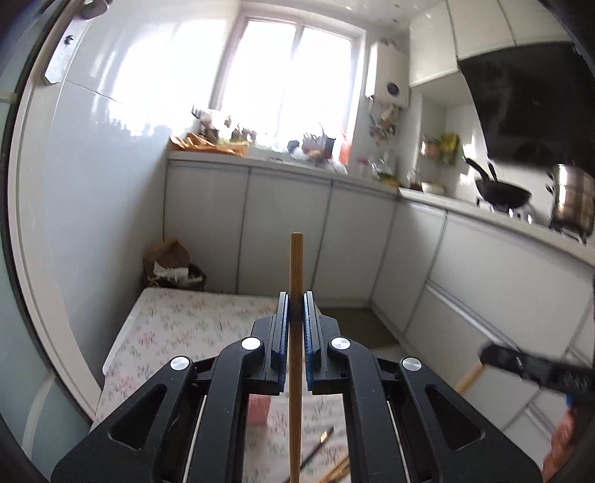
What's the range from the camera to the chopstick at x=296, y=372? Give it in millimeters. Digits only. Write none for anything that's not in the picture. 109
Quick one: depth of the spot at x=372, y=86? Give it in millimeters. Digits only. 1322
